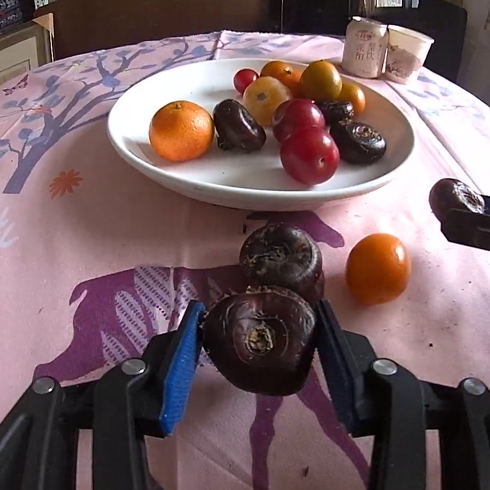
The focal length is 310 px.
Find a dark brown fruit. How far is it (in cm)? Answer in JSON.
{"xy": [258, 333], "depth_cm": 9.9}
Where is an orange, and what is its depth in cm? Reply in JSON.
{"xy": [182, 129], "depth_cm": 19.2}
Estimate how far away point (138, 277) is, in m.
0.162
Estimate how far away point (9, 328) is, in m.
0.129
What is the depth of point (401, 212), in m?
0.210
